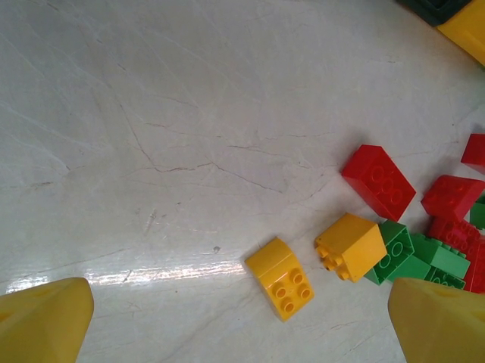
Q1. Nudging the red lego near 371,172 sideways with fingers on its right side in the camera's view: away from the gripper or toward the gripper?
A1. toward the gripper

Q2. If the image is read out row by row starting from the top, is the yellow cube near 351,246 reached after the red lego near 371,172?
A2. yes

